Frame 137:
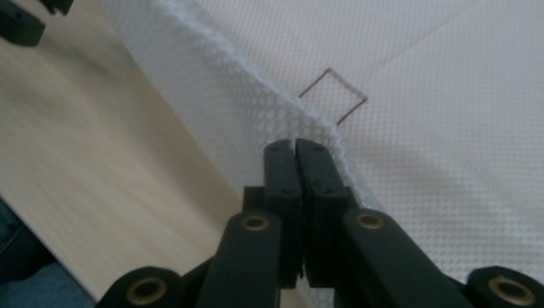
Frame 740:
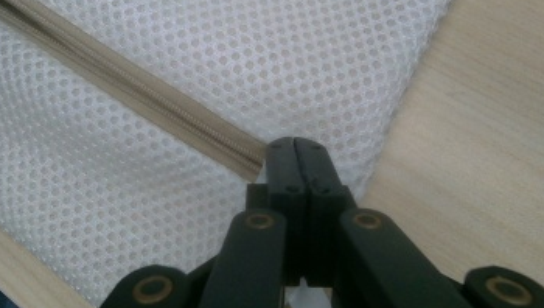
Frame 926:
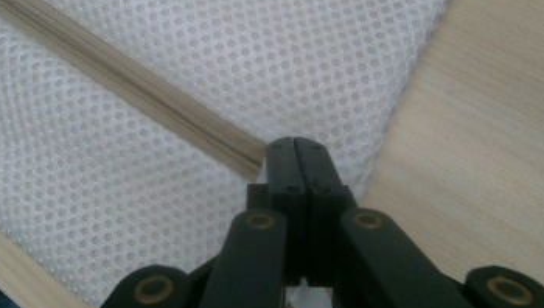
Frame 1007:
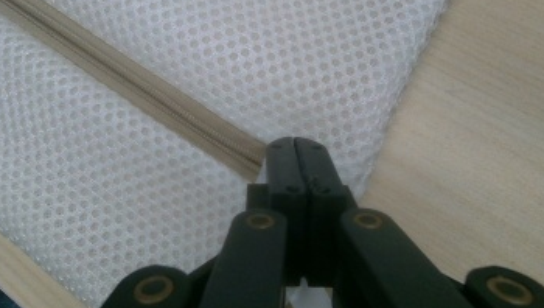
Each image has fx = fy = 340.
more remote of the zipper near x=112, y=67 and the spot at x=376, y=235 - The zipper near x=112, y=67.
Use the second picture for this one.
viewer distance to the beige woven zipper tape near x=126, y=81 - 104 mm.
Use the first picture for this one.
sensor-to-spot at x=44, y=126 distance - 215 mm.
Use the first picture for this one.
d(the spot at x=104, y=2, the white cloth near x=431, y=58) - 209 mm.
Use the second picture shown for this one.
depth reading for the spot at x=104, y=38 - 107 mm.
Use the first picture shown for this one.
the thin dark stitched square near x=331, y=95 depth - 218 mm.
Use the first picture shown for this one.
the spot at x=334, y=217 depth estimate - 77 mm.
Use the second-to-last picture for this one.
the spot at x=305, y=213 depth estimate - 73 mm.
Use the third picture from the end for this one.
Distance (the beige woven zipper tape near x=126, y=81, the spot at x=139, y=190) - 34 mm.
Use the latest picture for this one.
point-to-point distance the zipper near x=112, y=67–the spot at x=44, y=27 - 41 mm.
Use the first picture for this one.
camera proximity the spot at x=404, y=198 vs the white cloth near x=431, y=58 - The spot at x=404, y=198.
